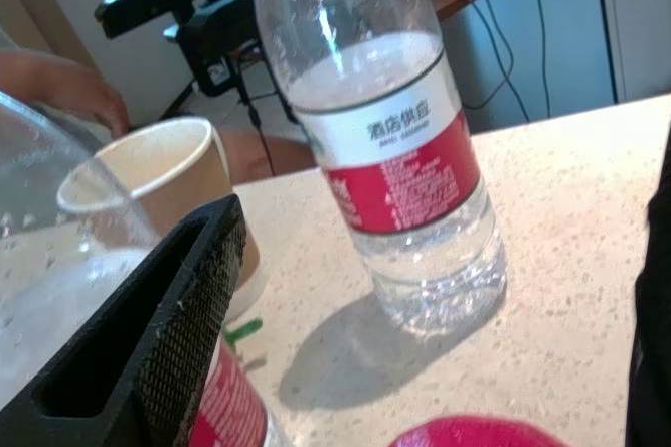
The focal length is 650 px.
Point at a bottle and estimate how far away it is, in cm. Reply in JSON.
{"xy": [349, 30], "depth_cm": 22.3}
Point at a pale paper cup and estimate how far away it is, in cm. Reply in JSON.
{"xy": [175, 179], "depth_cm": 30.2}
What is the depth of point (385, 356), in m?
0.30
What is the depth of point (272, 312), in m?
0.35
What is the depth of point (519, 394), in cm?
26.3
